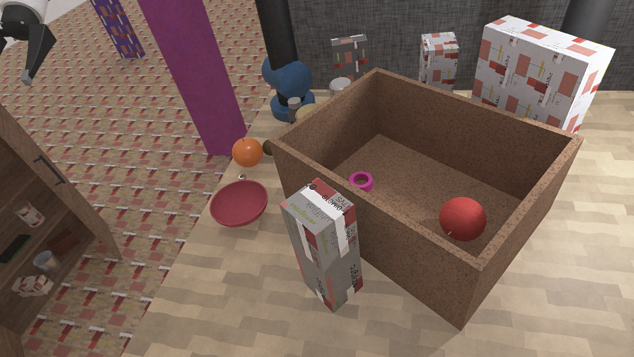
The direct distance between the box at column 325, row 241 and the bowl at column 238, row 203 works out to 0.37 m.
When the surface at column 247, row 148 and the box at column 325, row 241 are compared by camera distance, the farther is the surface at column 247, row 148.
The distance from the camera to the surface at column 375, row 109 is 0.82 m.
The z-distance from the camera to the surface at column 367, row 1 is 1.04 m.
The z-distance from the camera to the bowl at column 238, row 203 is 0.78 m.
